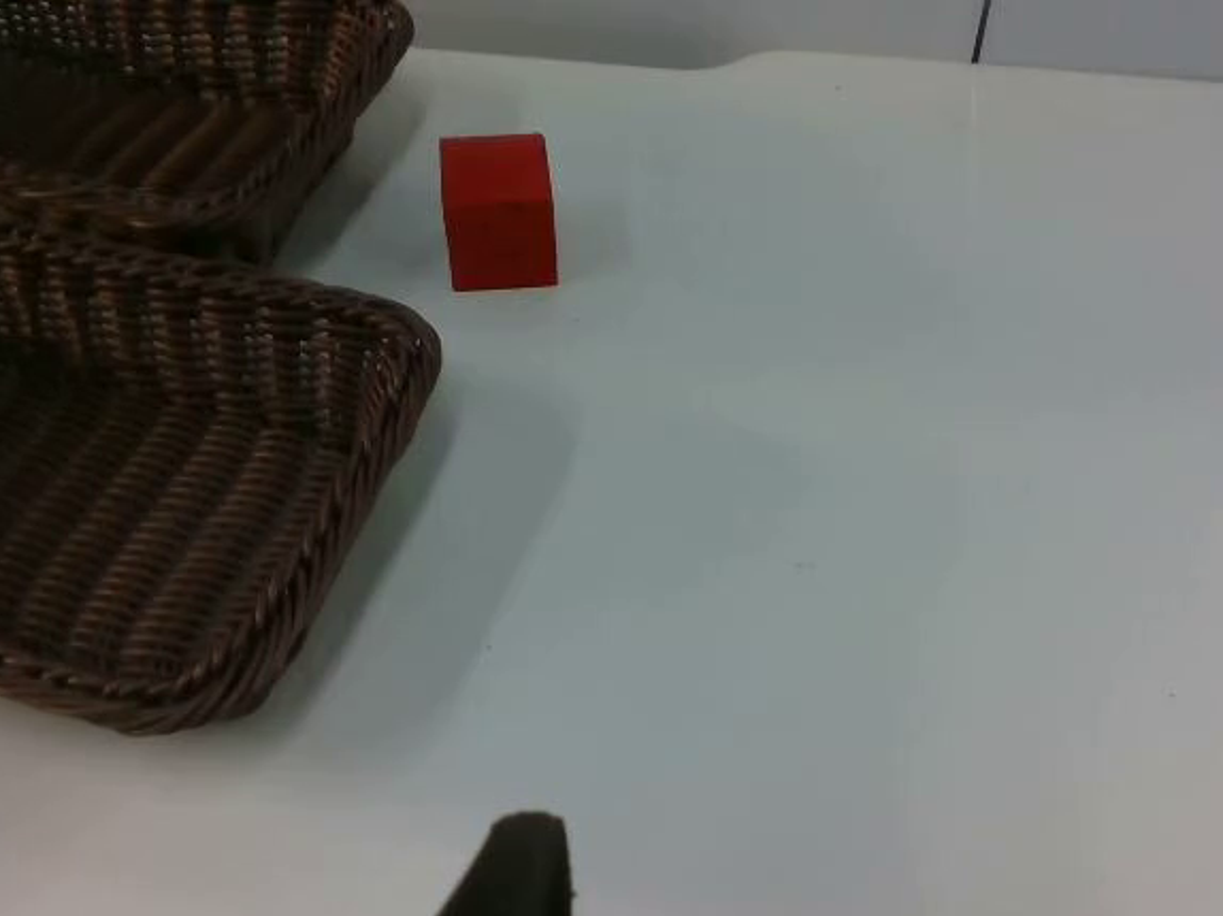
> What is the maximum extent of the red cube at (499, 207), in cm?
6.7 cm
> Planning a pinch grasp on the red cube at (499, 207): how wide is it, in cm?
4.7 cm
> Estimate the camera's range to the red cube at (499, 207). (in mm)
562 mm
